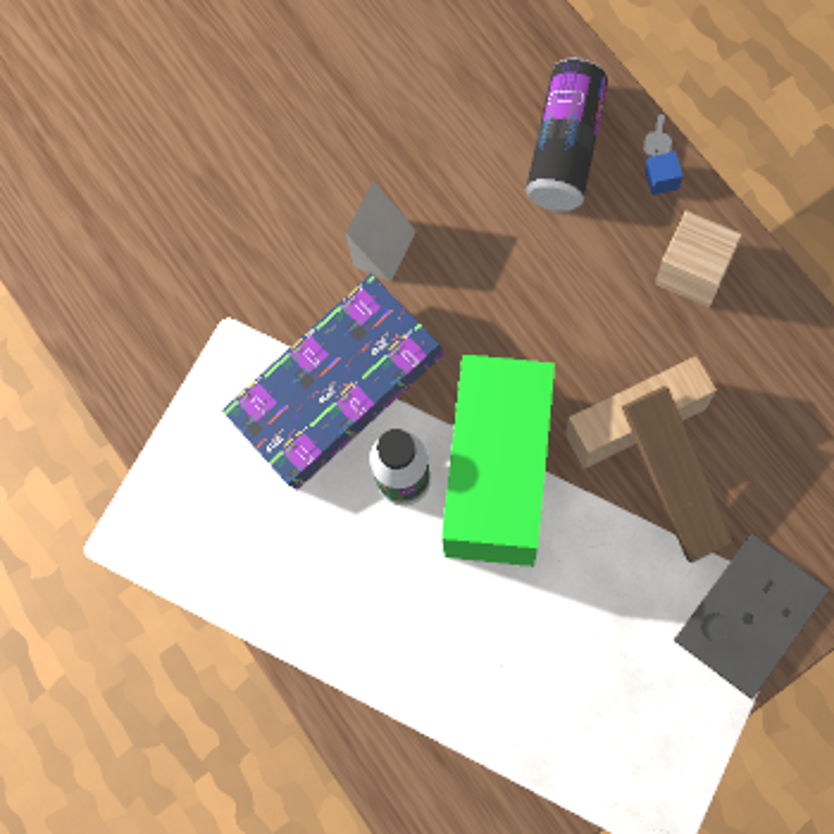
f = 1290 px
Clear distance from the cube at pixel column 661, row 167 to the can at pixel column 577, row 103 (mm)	50
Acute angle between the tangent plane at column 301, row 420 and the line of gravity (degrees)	82
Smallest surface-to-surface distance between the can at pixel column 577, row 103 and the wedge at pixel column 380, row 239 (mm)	107
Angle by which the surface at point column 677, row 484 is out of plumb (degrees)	64
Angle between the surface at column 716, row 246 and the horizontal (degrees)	0
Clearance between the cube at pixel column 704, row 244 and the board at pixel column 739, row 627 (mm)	210
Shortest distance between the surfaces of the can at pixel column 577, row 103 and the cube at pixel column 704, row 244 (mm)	89
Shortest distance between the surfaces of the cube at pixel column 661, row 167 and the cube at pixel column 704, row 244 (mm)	45
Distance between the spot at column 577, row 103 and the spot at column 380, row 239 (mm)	218
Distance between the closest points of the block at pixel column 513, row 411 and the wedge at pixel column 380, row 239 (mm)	119
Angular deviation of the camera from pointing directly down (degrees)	17
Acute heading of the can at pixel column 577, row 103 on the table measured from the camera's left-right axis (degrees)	77
